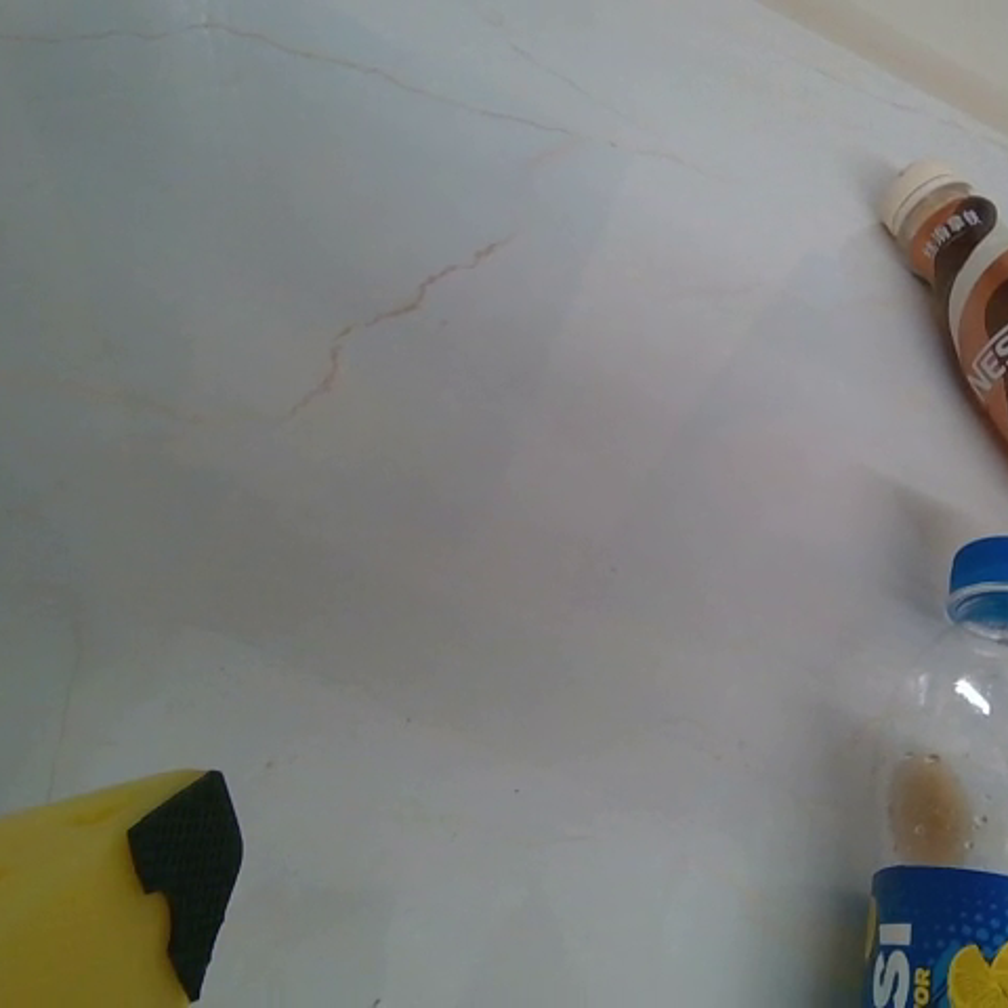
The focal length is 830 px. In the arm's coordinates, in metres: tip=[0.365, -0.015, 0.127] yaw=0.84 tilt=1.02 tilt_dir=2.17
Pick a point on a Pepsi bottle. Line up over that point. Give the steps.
Pepsi bottle: at (985, 799)
Going straight down, the gripper lands at: (471, 894)
Gap right in the image ≈ 0.113 m
Gap up in the image ≈ 0.019 m
Image right, in the arm's axes = (cos(yaw), sin(yaw)) = (cos(0.84), sin(0.84)) = (0.667, 0.745)
Image up, in the arm's axes = (-sin(yaw), cos(yaw)) = (-0.745, 0.667)
Move = gap right × image right + gap up × image up = 0.113 × (0.667, 0.745) + 0.019 × (-0.745, 0.667) = (0.061, 0.097) m
Target = tip + move = (0.365, -0.015) + (0.061, 0.097) = (0.426, 0.082) m
Length of the move = √(0.061² + 0.097²) = 0.115 m
Lined up before moving (within 0.02 m)? 0.115 ≥ 0.02, so no
